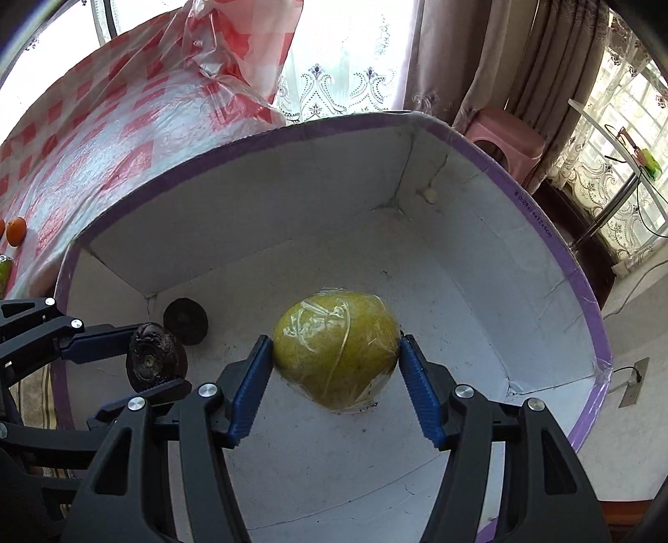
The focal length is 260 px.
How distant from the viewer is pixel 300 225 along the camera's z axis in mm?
235

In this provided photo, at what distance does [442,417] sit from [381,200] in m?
0.23

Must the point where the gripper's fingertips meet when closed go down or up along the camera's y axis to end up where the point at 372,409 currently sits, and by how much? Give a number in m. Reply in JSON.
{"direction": "down", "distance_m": 0.064}

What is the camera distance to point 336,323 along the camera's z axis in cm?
10.0

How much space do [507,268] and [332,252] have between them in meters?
0.15

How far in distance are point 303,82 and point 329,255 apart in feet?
2.81

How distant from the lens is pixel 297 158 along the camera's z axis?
0.17 meters

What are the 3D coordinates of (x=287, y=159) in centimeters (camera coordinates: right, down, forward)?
(-3.4, -8.5, 17.0)

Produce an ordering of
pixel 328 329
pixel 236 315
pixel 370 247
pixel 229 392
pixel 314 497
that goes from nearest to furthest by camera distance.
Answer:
pixel 229 392 < pixel 328 329 < pixel 314 497 < pixel 236 315 < pixel 370 247

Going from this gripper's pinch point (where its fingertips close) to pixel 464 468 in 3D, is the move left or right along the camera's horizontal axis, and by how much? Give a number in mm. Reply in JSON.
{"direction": "right", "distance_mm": 29}

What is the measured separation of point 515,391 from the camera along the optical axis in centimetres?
17.2

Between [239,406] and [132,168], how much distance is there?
200 mm

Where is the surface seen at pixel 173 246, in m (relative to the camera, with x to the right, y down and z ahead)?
(-0.134, -0.025, 0.181)

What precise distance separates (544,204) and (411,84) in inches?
39.50

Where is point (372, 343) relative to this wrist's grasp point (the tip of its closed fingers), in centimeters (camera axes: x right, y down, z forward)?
(1.3, -1.0, -3.2)

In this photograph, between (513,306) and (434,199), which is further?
(434,199)

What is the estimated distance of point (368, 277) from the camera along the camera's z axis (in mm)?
227

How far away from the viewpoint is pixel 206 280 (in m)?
0.22

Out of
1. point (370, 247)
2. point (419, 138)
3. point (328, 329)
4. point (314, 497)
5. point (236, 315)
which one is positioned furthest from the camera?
point (370, 247)

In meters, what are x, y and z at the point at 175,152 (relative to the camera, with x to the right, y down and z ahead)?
(-0.119, -0.093, 0.148)

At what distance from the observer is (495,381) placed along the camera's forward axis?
182mm

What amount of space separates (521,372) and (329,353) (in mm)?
183

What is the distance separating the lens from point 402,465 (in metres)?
0.15

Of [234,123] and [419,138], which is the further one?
[419,138]

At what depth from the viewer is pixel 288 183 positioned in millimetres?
189

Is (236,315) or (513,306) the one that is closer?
(513,306)

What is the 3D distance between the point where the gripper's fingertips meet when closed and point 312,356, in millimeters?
35
